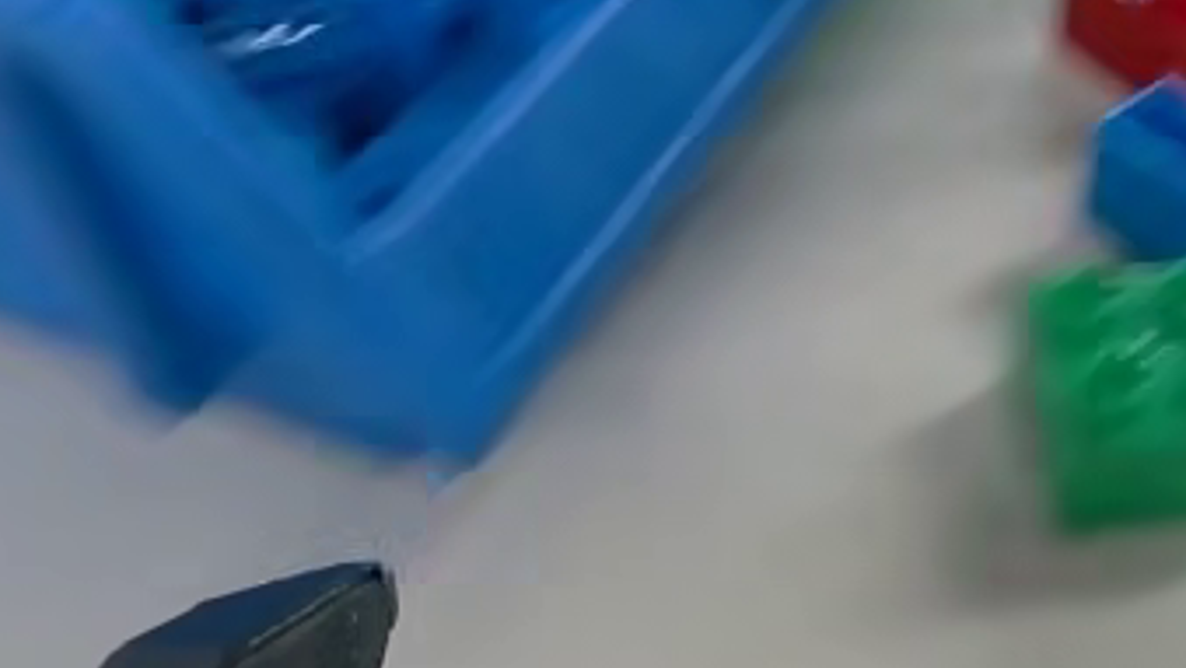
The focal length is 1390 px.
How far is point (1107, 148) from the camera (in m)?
0.218
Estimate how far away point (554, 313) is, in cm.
18.7
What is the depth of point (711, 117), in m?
0.208
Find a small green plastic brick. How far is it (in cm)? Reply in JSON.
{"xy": [1170, 421], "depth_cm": 18.2}
